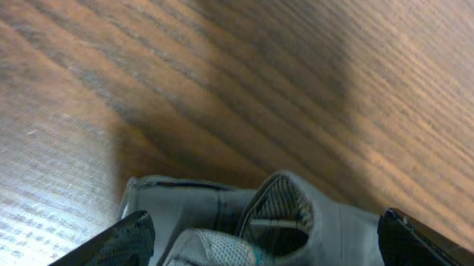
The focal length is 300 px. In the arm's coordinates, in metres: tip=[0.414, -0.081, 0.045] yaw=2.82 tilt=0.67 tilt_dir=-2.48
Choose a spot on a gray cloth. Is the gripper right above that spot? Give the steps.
Gray cloth: at (274, 234)
Where the gripper would land: (225, 200)
Offset right in the image ≈ 0.021 m
Offset up in the image ≈ -0.015 m
Image right, in the arm's axes = (cos(yaw), sin(yaw)) = (cos(2.82), sin(2.82)) = (-0.949, 0.316)
Image up, in the arm's axes = (-sin(yaw), cos(yaw)) = (-0.316, -0.949)
Move = offset right · image right + offset up · image up = 0.021 · (-0.949, 0.316) + (-0.015) · (-0.316, -0.949) = (-0.015, 0.021) m
Goal = tip + move = (0.414, -0.081) + (-0.015, 0.021) = (0.399, -0.060) m
Distance to move = √((-0.015)² + 0.021²) = 0.026 m
Lined up (within 0.02 m)? 0.026 ≥ 0.02, so no
